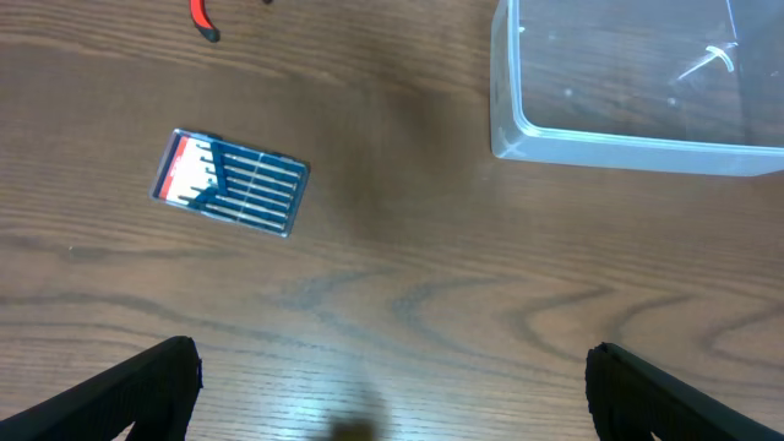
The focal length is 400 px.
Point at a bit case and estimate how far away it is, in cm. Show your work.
Position in the image: (230, 184)
Opposite edges: (161, 161), (300, 201)
Span in the image = √((300 − 161)² + (201 − 161)²) = 145 px
True span ≈ 13.6 cm
Distance = focal length × true span / span in the image = 400 × 13.6 / 145 = 37.5 cm
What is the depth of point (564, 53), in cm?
43.0
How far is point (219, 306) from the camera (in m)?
0.356
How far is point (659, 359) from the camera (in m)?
0.382
